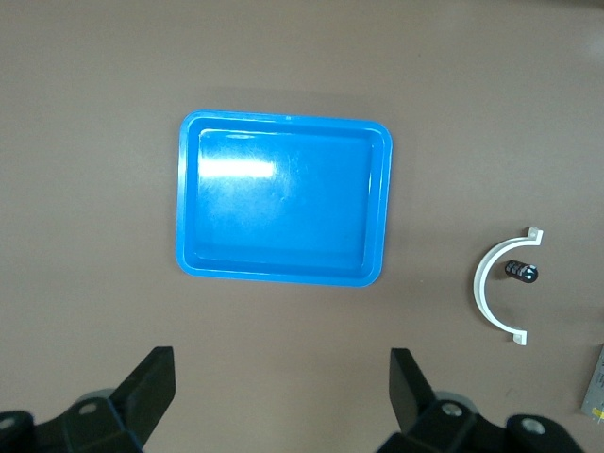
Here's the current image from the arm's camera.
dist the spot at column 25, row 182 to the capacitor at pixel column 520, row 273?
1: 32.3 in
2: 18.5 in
1: 32.3 in
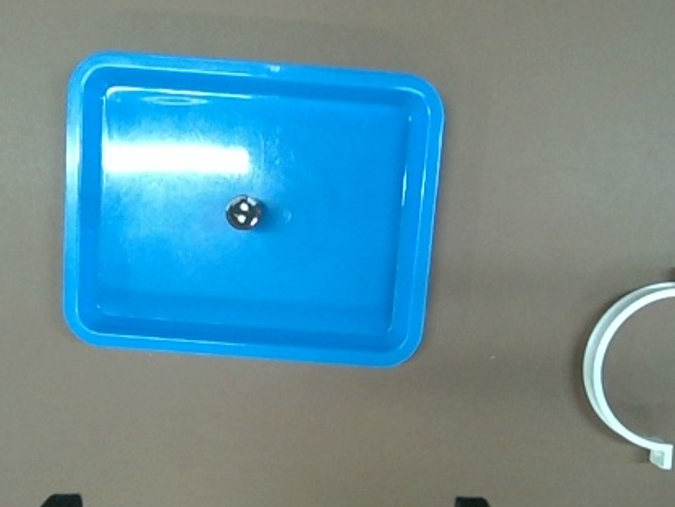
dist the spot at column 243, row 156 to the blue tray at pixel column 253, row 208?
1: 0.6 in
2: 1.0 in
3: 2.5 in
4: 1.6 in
3: 2.5 in
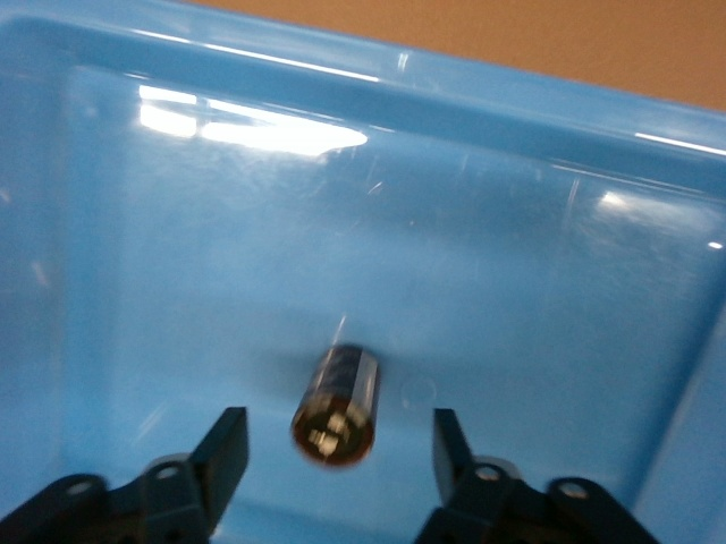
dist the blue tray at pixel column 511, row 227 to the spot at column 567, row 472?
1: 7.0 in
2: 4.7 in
2: 4.7 in
